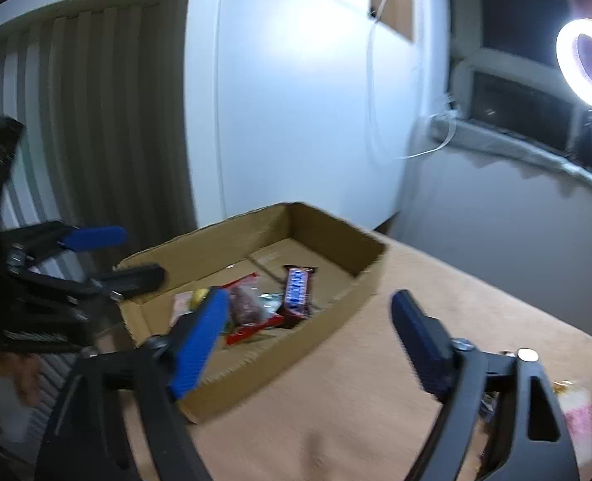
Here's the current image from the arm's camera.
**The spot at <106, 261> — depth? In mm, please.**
~328mm

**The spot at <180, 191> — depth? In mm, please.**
~290mm

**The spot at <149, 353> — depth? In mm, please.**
~69mm

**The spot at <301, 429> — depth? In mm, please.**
~159mm

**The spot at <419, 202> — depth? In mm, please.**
~730mm

